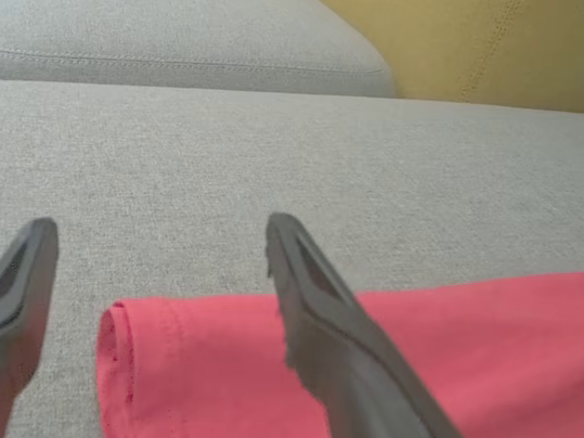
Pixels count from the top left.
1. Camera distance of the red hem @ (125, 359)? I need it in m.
Maybe 0.177 m.
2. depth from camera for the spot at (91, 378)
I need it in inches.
Close to 7.4 in.
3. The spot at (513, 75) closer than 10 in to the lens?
no
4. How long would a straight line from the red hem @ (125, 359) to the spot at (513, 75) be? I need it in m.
Around 0.647 m.
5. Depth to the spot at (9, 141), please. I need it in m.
That's 0.288 m.
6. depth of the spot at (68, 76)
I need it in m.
About 0.511 m.
